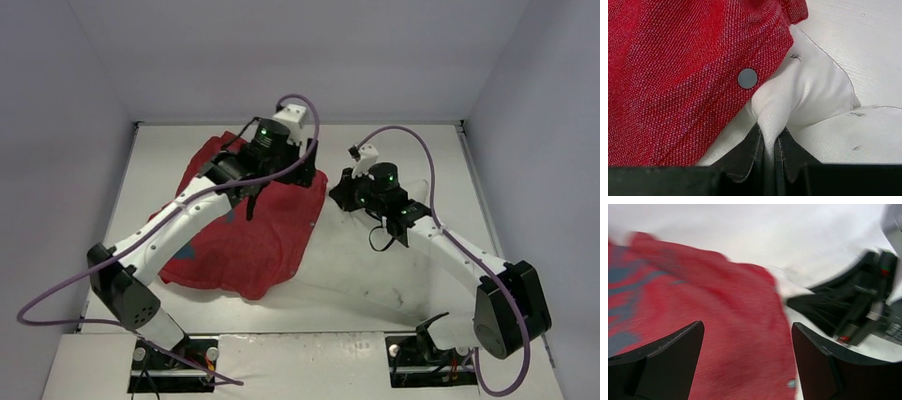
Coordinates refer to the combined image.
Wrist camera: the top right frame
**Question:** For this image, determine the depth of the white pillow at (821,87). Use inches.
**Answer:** That's 6 in.

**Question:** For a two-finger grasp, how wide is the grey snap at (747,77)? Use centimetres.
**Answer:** Something like 1 cm.

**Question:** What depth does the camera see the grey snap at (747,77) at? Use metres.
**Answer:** I'd say 0.14 m.

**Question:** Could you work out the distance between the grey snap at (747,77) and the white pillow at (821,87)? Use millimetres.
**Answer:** I get 48 mm.

